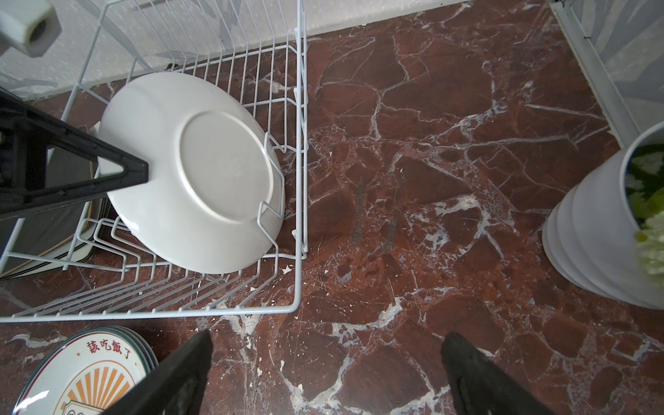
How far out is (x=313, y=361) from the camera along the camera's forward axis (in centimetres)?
26.4

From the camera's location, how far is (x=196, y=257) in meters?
0.209

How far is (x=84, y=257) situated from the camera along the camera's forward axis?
1.119 ft

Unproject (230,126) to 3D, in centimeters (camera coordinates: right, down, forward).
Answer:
(-9.9, -8.3, 25.0)

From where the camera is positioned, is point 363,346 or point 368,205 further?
point 368,205

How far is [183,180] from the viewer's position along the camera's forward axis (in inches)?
7.83

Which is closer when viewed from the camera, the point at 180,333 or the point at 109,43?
the point at 180,333

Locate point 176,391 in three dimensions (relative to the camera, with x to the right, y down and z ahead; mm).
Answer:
(-46, 54, 73)

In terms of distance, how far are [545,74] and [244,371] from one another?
531 millimetres

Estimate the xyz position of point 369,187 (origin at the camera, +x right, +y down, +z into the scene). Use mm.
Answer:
(63, -28, 317)

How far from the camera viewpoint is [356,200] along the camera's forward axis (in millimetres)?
315

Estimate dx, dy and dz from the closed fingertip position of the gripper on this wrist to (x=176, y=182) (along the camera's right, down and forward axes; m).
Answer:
(-0.123, -0.072, 0.102)

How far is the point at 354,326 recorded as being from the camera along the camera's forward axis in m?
0.267

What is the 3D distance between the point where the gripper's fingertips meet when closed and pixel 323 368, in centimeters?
20.2

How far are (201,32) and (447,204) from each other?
541mm

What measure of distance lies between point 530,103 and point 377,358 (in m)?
0.360

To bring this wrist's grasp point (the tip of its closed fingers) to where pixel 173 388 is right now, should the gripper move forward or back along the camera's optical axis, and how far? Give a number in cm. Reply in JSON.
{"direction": "back", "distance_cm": 2.3}

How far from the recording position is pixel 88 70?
532mm

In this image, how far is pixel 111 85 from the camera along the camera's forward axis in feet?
1.671

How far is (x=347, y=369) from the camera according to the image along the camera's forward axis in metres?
0.255

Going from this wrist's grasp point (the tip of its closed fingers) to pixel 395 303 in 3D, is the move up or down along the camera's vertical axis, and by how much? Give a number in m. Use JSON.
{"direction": "down", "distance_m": 0.050}

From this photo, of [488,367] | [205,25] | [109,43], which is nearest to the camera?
[488,367]

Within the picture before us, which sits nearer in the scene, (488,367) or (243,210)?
(488,367)

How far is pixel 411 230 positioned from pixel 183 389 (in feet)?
0.868

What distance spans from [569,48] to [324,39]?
0.361 meters

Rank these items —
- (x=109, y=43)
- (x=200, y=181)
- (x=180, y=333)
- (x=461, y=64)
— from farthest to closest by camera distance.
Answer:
(x=109, y=43) > (x=461, y=64) > (x=180, y=333) > (x=200, y=181)

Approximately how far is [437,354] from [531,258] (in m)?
0.141
